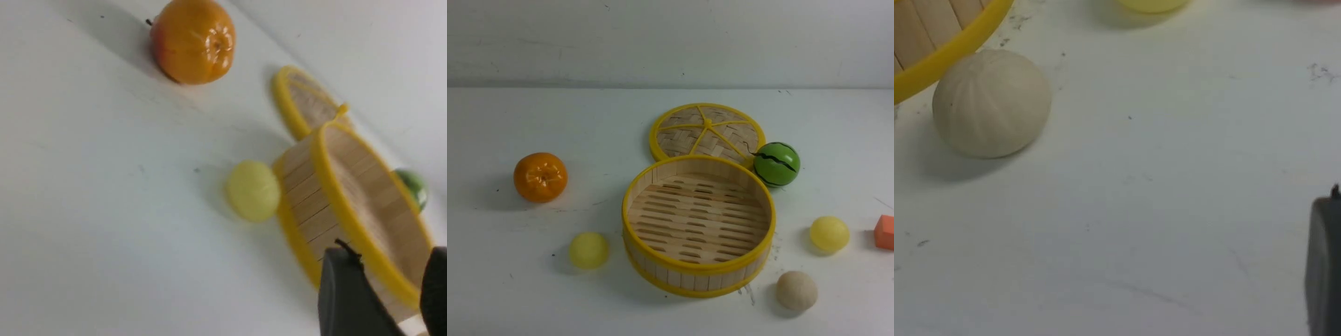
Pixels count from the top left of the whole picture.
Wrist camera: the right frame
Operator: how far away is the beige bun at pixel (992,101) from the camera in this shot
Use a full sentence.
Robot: Relative to the camera, the beige bun at pixel (992,101) sits at a depth of 29.0 centimetres.
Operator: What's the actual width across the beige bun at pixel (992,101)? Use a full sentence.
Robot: Edge to edge, the beige bun at pixel (992,101) spans 5.3 centimetres.
